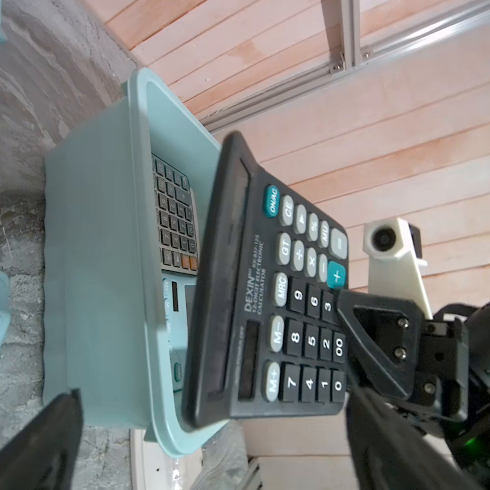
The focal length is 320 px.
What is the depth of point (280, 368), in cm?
16.6
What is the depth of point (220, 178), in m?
0.143
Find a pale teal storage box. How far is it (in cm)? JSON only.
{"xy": [107, 328], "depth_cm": 23.4}
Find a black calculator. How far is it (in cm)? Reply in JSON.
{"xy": [267, 348], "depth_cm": 16.1}
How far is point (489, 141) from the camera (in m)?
0.586
